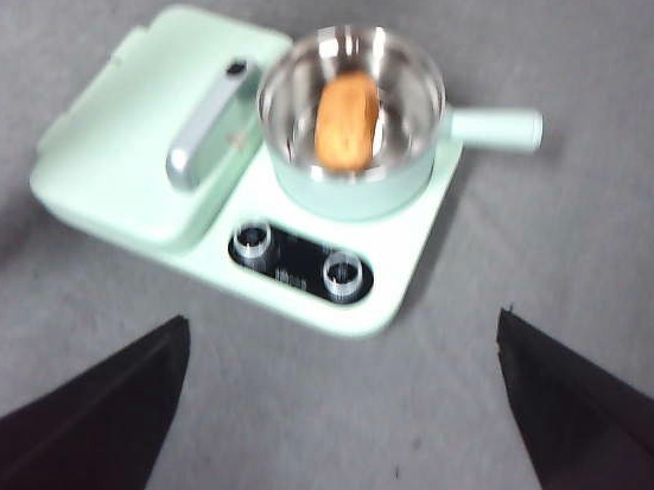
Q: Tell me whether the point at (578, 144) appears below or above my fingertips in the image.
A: Above
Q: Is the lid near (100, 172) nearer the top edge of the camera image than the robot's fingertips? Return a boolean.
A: True
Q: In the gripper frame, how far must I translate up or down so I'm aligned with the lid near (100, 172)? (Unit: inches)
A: 3.0 down
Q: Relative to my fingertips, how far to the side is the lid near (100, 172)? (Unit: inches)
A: 8.6 to the left
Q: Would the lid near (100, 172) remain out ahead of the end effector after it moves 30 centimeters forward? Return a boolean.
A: True
